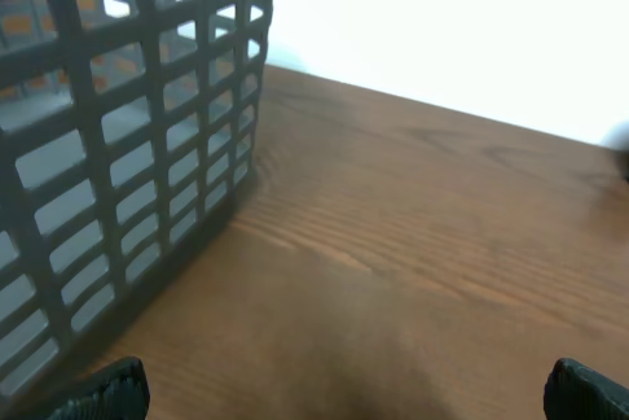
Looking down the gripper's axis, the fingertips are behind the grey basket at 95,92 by 0.090m.
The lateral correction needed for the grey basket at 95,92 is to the left.
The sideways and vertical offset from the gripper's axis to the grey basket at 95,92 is 0.091m left and 0.051m up.
